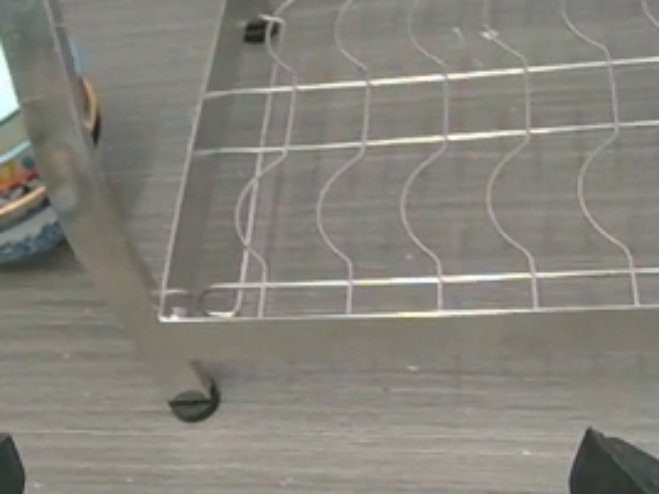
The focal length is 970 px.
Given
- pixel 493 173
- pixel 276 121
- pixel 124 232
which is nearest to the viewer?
pixel 124 232

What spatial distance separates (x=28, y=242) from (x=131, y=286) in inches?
5.54

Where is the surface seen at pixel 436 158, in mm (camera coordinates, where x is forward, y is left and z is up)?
(509, -55, 45)

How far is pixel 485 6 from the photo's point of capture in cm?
57.6

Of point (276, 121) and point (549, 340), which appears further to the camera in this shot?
point (276, 121)

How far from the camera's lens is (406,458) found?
404 mm

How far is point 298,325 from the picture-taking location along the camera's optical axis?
37.7 cm

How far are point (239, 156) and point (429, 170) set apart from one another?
0.107 m

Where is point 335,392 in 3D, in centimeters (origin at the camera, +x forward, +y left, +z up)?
(43.1, -0.3, -6.6)

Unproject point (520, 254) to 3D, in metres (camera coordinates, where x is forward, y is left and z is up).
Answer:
(0.459, -0.089, -0.004)

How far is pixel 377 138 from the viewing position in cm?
52.6

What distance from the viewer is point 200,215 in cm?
51.5

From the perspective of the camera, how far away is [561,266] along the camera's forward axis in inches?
17.69

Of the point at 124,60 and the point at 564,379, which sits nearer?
the point at 564,379

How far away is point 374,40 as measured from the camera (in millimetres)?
577

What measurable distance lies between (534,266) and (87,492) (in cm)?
22.9

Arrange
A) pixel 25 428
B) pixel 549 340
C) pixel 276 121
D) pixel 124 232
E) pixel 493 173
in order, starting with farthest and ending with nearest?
pixel 276 121
pixel 493 173
pixel 25 428
pixel 549 340
pixel 124 232

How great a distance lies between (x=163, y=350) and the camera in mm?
390

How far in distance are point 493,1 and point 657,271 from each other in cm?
21.5

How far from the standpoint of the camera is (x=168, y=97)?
581 millimetres

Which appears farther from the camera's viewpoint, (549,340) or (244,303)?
(244,303)

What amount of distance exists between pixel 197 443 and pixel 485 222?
0.175m

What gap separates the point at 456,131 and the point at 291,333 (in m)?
0.188
